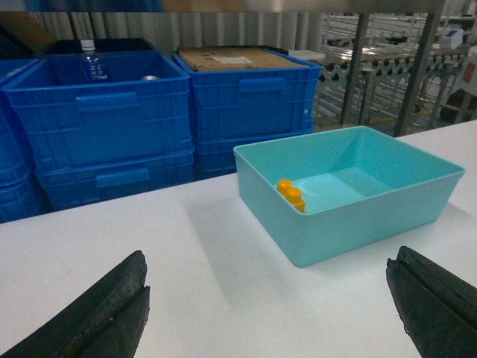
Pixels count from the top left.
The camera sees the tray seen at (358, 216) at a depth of 41 cm.
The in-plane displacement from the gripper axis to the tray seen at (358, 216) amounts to 15 cm to the right and 17 cm down.
